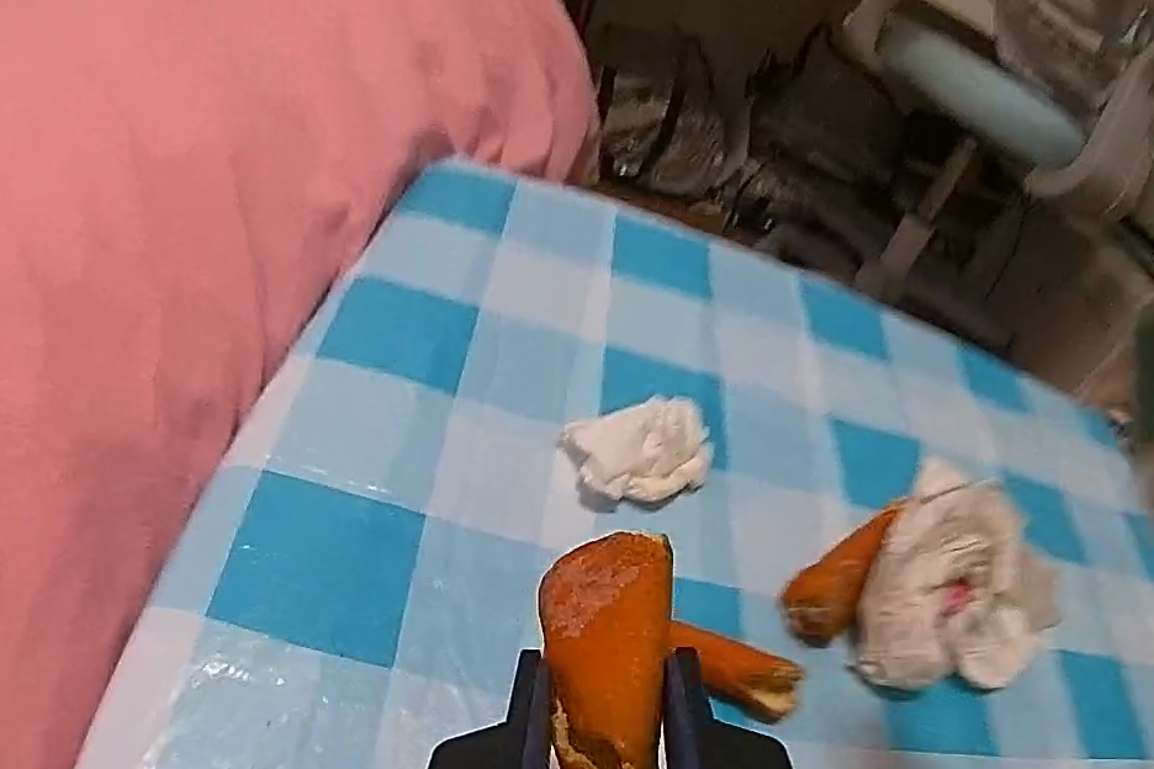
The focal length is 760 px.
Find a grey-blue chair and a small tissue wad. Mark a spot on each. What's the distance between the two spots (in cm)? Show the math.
Grey-blue chair: at (1097, 26), depth ≈ 60.4 cm
Small tissue wad: at (640, 447), depth ≈ 27.4 cm
Gap across the image ≈ 74.5 cm
Depth gap = 60.4 − 27.4 = 33.0 cm
Total distance = √(gap across the image² + depth gap²) = √(74.5² + 33.0²) = 81.5 cm
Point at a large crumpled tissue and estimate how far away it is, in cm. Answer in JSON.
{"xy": [942, 585], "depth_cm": 25.0}
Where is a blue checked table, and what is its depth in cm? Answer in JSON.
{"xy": [407, 345], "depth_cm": 28.4}
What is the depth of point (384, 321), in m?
0.290
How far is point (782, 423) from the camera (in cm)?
33.1
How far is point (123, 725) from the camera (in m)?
0.161
